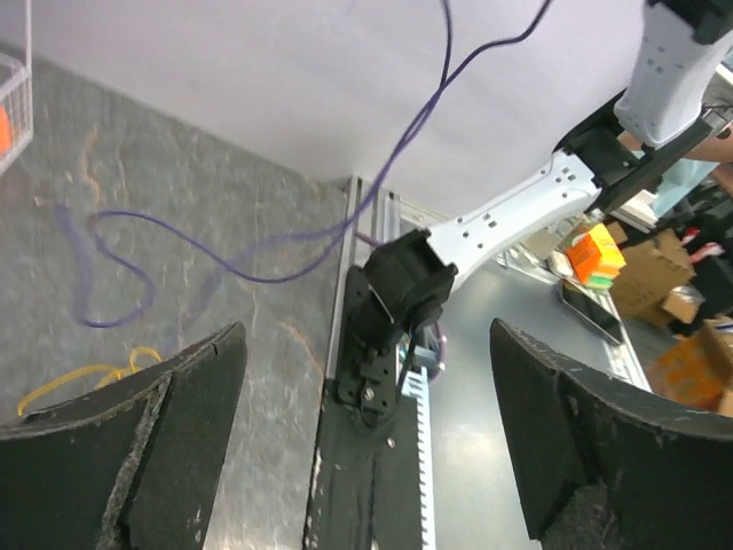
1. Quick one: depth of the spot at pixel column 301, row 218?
Close to 61.7 cm.
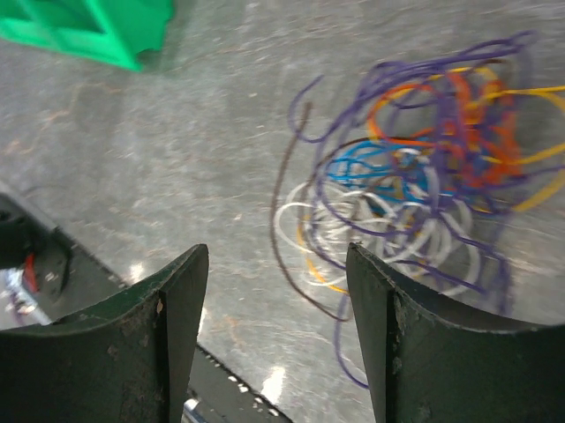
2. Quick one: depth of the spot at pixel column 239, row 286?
Close to 28.1 cm.
